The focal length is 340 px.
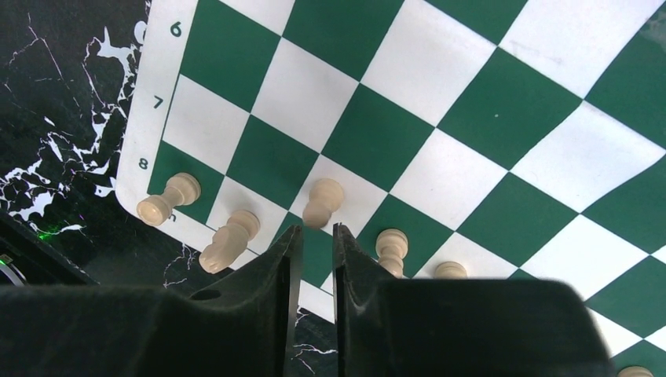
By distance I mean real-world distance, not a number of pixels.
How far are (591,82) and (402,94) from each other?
0.224 feet

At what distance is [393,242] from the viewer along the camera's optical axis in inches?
6.38

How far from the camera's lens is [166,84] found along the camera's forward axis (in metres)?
0.158

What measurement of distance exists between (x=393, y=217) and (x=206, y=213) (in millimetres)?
102

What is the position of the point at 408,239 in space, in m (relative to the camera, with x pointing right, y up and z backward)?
(0.037, -0.023, -0.170)

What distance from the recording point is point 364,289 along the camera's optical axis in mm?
76

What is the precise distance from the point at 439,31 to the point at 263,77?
7.4cm

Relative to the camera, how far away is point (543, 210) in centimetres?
14.9

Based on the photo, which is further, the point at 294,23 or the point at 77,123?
the point at 77,123

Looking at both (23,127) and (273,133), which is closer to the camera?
(273,133)

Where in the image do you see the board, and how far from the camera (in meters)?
[472, 117], 0.137 meters

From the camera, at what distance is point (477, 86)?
132 millimetres

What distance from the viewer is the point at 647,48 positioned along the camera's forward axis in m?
0.116

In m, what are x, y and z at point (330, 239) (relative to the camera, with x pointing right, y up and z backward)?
(-0.002, -0.025, -0.179)

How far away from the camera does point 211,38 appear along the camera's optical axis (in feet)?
0.475

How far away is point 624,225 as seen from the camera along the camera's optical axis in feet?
0.474

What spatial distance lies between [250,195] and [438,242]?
0.322ft

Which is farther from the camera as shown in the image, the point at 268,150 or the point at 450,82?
the point at 268,150
